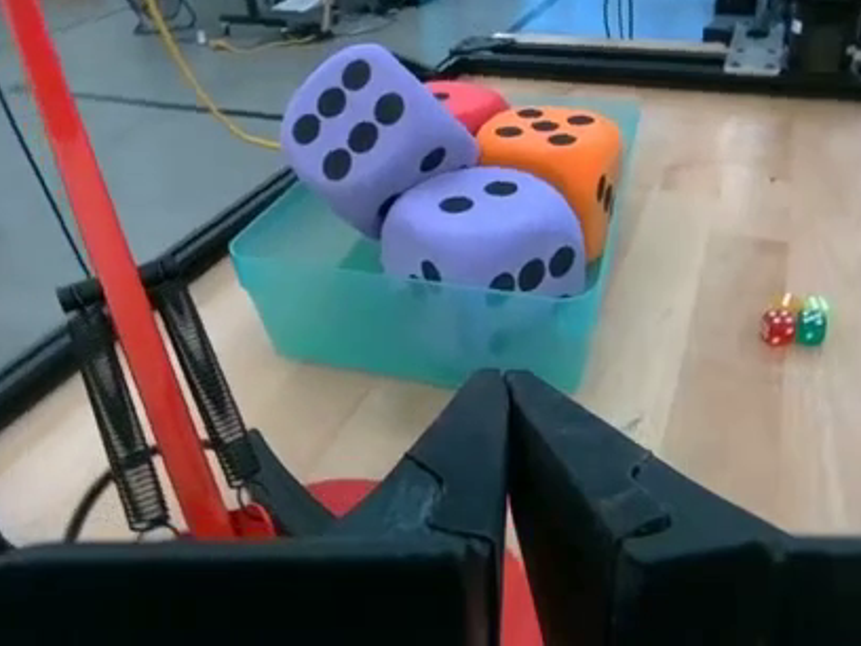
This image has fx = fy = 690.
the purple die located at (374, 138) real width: 7.8 cm.
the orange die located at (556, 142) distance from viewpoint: 39.8 cm.
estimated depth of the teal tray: 34.9 cm.
